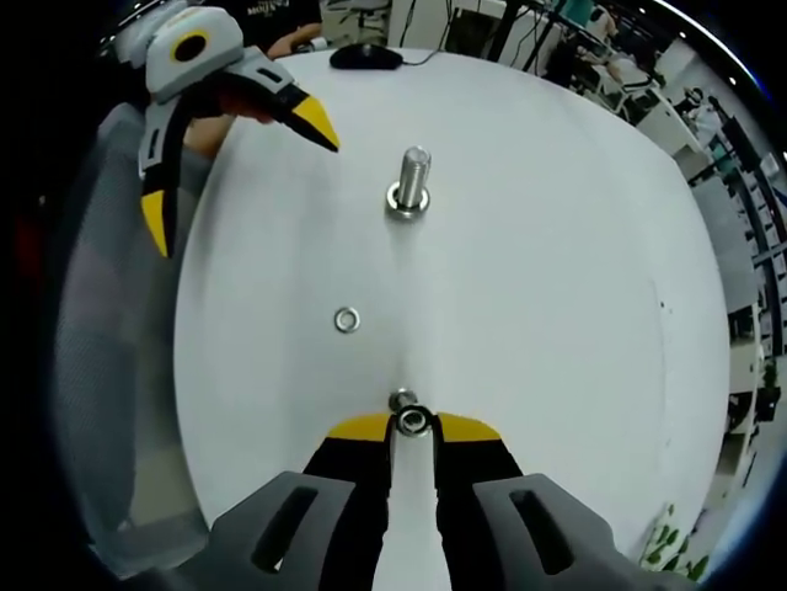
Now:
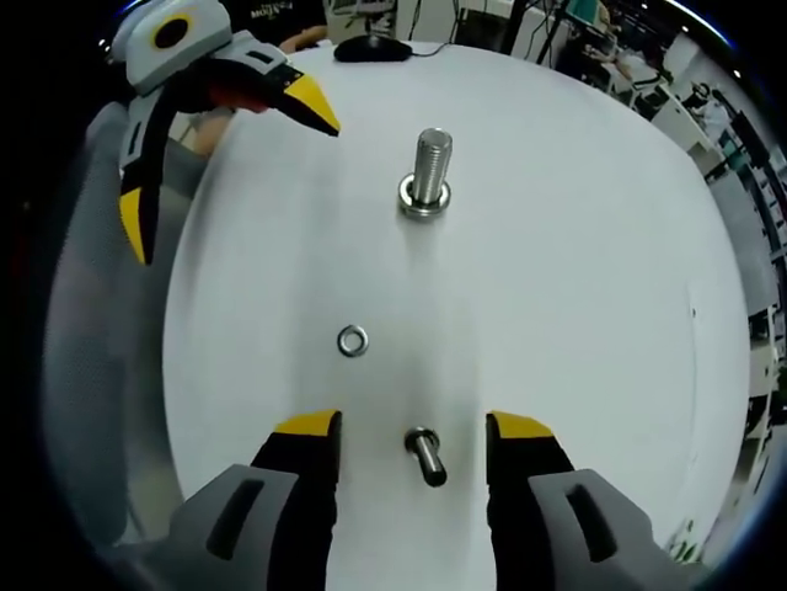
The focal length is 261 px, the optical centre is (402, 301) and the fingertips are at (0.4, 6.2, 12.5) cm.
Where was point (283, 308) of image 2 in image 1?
[287, 293]
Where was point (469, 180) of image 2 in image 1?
[449, 182]
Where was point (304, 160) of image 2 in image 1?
[304, 165]
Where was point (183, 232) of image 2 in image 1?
[192, 227]
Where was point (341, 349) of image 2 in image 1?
[336, 326]
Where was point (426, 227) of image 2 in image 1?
[408, 227]
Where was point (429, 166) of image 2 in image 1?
[412, 178]
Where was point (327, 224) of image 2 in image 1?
[325, 222]
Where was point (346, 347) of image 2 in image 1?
[341, 325]
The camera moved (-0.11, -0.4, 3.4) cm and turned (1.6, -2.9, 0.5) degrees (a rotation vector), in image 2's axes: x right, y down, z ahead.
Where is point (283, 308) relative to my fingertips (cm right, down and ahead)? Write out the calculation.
Same point in image 1: (287, 293)
Lens distortion: small
Corrected for the turn = (287, 293) rotated by (-1.6, 2.9, -0.5) degrees = (302, 301)
Disparity in x = 302 − 283 = 19 px
Pixels from centre = 302 − 402 = -100 px
Depth = (focal length × move right − pixels from centre × move ahead) ÷ disparity = (261 × (-0.11) − (-100) × 3.4) ÷ 19 = (-28.71 − (-340)) ÷ 19 = 311.29 ÷ 19 = 16.4 cm
Right of the camera ≈ -8.0 cm
Down from the camera ≈ 0.5 cm
Offset = (right, down, depth) − fingertips = (-8.0, 0.5, 16.4) − (0.4, 6.2, 12.5) = (-8.4, -5.7, 3.9) cm
Between the fingers? no
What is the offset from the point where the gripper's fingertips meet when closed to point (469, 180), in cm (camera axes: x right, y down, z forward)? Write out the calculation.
Same point in image 1: (449, 182)
Lens distortion: too large to triangulate
Depth by eye ≈ 19.0 cm
Right of the camera ≈ 5.4 cm
Down from the camera ≈ -9.8 cm
Offset = (right, down, depth) − fingertips = (5.4, -9.8, 19.0) − (0.4, 6.2, 12.5) = (5.0, -16.0, 6.5) cm
Between the fingers? no
